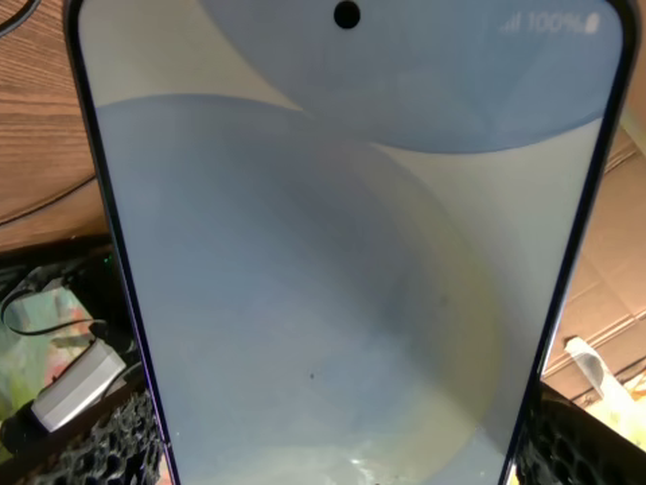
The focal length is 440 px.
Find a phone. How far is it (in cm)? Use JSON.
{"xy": [350, 147], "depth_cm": 6.5}
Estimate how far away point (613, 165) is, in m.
0.910
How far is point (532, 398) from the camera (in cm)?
8.4
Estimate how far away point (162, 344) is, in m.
0.081
